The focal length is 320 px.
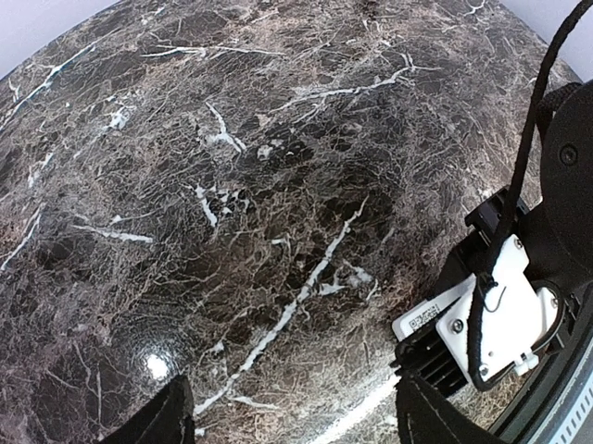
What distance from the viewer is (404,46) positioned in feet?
1.12

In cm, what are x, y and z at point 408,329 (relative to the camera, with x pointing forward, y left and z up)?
(22.0, -9.0, -8.0)

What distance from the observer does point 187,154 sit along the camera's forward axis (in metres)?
0.27

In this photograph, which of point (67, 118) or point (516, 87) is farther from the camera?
point (516, 87)

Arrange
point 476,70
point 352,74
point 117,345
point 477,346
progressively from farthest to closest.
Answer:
point 476,70 → point 352,74 → point 117,345 → point 477,346

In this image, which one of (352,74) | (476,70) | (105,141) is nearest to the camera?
(105,141)

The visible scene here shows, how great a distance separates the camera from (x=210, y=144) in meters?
0.28

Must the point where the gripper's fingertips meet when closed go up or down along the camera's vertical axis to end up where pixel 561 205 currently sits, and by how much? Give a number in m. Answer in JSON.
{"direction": "up", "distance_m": 0.059}

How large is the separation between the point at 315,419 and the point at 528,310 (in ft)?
0.55

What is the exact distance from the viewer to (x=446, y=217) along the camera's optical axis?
268mm

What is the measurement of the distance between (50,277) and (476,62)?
1.838ft

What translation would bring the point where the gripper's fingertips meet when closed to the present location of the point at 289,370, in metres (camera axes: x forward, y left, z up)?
(0.129, 0.002, -0.056)

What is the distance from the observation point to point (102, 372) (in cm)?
20.9

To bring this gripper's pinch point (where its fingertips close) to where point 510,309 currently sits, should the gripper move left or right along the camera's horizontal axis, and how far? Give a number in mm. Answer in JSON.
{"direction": "right", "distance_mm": 106}

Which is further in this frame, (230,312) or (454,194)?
(454,194)

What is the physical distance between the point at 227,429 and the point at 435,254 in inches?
8.80

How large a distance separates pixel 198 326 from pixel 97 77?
0.30m

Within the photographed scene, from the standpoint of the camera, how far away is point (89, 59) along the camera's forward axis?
12.27 inches

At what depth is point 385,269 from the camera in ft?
0.82

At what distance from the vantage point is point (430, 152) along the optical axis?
29.0 centimetres

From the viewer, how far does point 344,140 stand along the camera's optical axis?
0.29 metres

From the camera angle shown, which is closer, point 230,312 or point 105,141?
point 230,312

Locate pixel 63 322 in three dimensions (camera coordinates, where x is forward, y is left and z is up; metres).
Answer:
(0.218, 0.194, -0.086)

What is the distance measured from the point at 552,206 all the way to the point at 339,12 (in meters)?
0.39

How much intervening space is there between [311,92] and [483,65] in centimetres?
26.6

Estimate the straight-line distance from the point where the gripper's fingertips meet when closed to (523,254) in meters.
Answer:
0.14

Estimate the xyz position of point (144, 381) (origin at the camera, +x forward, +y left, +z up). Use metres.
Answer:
(0.084, 0.046, -0.050)
